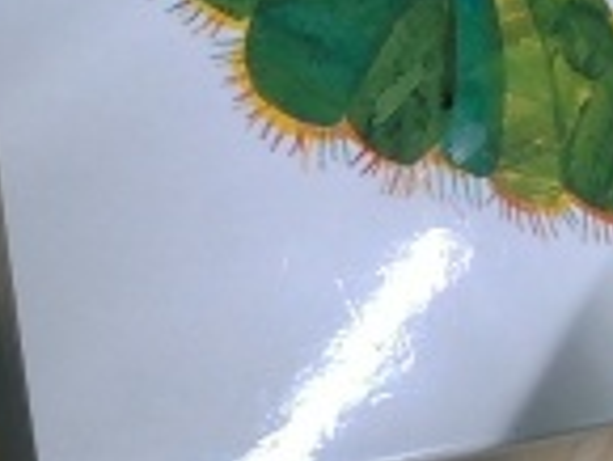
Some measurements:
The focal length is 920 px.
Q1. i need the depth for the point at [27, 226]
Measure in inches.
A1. 3.2 inches

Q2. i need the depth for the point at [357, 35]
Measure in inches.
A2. 4.1 inches

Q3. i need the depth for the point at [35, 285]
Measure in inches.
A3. 3.2 inches

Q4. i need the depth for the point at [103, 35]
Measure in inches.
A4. 3.6 inches

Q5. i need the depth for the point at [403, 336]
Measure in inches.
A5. 3.7 inches

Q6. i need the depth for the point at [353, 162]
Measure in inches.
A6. 3.9 inches

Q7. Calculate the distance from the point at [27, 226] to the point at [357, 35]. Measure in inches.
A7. 1.7 inches

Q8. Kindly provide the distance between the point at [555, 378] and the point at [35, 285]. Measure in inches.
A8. 2.2 inches

